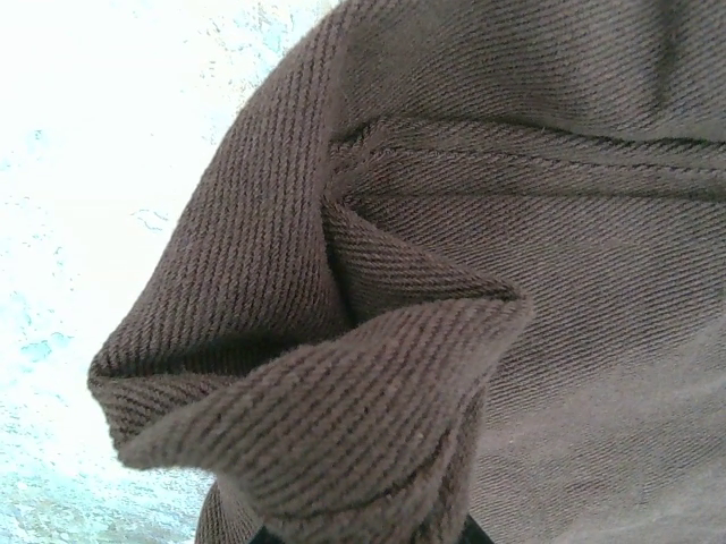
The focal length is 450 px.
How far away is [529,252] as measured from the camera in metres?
0.110

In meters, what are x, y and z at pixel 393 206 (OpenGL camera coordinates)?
(0.007, 0.016, -0.104)

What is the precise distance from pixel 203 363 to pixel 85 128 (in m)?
0.057

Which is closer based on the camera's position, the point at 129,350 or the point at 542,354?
the point at 129,350

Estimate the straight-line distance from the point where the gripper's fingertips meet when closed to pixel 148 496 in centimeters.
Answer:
9.5

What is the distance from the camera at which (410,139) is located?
0.332 feet

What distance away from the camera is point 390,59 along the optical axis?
8.9cm

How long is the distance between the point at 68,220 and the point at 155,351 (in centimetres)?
4.9

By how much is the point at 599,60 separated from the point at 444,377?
0.255 feet

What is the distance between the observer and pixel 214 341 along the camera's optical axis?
80 millimetres

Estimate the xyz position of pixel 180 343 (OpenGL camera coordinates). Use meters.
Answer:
(-0.031, -0.012, -0.077)

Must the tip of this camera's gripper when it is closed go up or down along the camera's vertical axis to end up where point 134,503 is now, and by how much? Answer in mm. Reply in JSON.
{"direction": "down", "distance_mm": 42}

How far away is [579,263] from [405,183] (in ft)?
0.164

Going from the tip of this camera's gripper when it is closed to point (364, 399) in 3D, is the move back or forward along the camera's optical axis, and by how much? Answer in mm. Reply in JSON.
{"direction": "back", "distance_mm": 35}

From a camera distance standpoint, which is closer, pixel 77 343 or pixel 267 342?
pixel 267 342

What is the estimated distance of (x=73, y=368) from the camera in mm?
119

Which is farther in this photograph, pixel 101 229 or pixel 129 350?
pixel 101 229

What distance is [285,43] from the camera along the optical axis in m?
0.090

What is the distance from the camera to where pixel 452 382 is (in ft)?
0.218

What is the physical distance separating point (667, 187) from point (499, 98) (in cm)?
5.2

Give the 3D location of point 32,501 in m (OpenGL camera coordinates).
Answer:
(-0.105, -0.072, -0.140)

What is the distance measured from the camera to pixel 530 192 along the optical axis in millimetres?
108

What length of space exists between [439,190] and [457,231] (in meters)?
0.011

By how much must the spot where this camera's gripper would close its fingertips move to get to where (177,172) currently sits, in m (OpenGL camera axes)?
(-0.043, 0.056, -0.003)

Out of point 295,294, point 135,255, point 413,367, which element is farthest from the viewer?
point 135,255

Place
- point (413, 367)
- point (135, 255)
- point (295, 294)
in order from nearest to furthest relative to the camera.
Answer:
point (413, 367), point (295, 294), point (135, 255)

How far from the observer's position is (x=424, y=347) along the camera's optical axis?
0.067 m
